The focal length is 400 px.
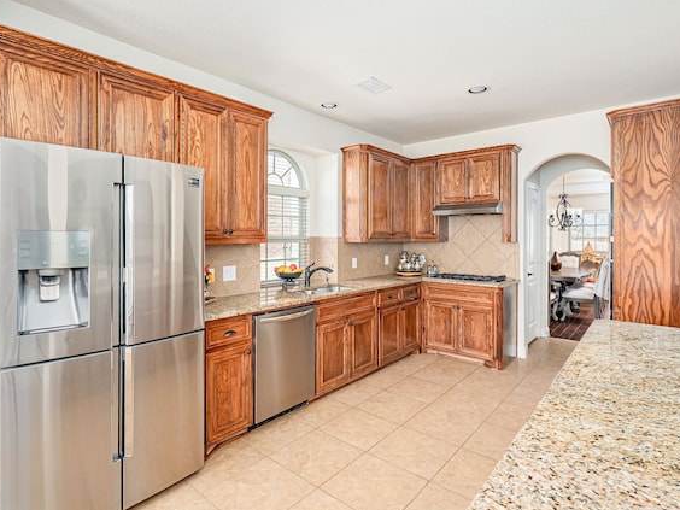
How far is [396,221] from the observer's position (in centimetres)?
484

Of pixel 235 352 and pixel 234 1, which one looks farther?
pixel 235 352

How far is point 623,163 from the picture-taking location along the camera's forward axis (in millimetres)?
3057

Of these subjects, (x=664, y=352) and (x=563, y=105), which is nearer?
(x=664, y=352)

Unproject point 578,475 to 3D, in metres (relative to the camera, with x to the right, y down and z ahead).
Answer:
(0.48, 0.45, 0.80)

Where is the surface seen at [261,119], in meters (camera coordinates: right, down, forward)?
(-0.63, -1.08, 3.21)

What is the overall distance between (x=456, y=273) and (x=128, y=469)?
13.4 feet

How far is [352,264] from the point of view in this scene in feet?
15.3

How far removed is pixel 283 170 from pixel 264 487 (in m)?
2.92

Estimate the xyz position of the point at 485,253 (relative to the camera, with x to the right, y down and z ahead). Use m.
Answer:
(1.78, -0.01, 4.87)

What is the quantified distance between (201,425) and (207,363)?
36 cm

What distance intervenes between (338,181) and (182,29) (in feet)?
7.29

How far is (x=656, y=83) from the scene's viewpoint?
3.26 meters

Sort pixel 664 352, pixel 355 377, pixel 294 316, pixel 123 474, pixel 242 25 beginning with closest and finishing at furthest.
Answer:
pixel 664 352, pixel 123 474, pixel 242 25, pixel 294 316, pixel 355 377

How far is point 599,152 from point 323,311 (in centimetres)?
320

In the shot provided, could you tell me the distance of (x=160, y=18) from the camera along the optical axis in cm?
239

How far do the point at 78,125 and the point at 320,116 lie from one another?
243 cm

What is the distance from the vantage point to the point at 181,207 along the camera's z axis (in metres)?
2.22

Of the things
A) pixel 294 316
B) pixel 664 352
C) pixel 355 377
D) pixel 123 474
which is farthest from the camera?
pixel 355 377

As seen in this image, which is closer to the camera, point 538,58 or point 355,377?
point 538,58

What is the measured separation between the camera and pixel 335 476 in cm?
234

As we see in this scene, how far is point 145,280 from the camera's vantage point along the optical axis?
6.79ft

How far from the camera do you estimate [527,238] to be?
4749 millimetres
